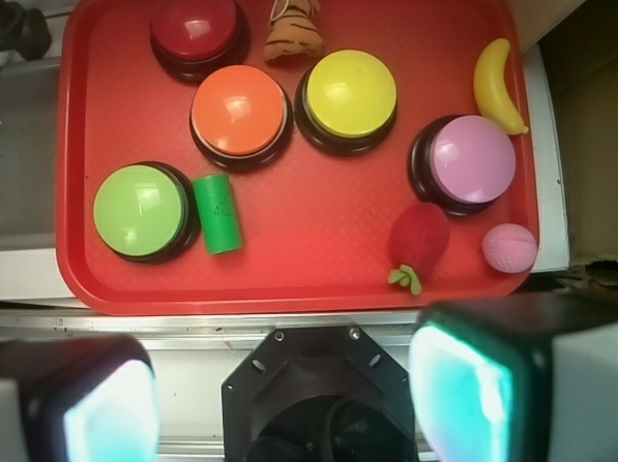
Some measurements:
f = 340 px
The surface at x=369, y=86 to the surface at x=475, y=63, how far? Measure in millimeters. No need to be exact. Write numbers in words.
One hundred twenty-five millimetres
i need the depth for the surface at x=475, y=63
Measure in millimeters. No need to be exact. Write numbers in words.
Three hundred thirteen millimetres
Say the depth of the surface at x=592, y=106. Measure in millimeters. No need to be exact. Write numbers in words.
Two hundred ninety-seven millimetres
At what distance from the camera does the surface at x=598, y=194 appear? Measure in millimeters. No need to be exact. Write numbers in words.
Two hundred ninety-eight millimetres
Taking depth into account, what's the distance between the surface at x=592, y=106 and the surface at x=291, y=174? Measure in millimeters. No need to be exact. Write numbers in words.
Two hundred eighty millimetres
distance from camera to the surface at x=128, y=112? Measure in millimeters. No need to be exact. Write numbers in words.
Two hundred eighty-four millimetres
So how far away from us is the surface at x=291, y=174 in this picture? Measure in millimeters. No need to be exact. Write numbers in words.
Two hundred ninety-four millimetres
